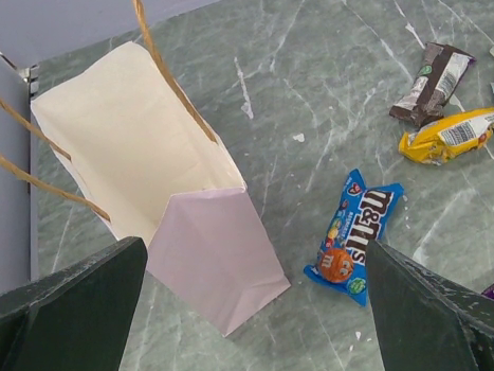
The paper bag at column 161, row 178: how far in front of the fingers, along the direction the hand points (inches)?
around 7.8 in

If the hand keeps moving straight where it points, how far until the fingertips are level with the larger dark blue snack packet at column 366, row 208 (inches)?
around 6.6 in

Is the tool tip left of the larger dark blue snack packet at column 366, row 208? Yes or no?
yes

Which way is the paper bag, left or right of the gripper jaws?
left

